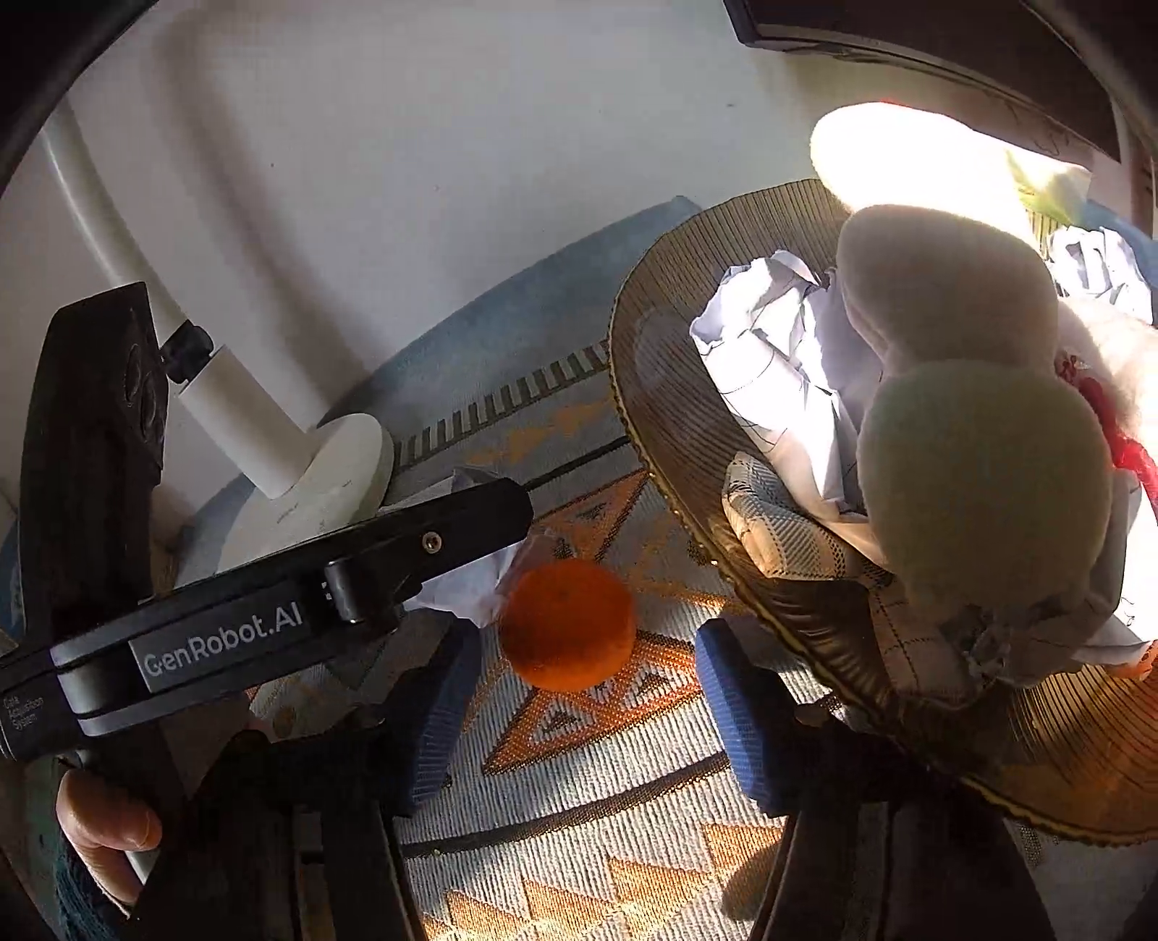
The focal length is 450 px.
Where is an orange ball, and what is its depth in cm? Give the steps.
Pixel: (569, 615)
Endpoints: (498, 634), (634, 617)
Size in pixels = sqrt((634 - 498)^2 + (634 - 617)^2) = 137 px
True size: about 3.8 cm
Distance from the camera = focal length * true size / size in pixels = 450 * 3.8 / 137 = 12.5 cm
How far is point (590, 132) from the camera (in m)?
0.22
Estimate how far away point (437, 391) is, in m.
0.27
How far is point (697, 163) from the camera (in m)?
0.24
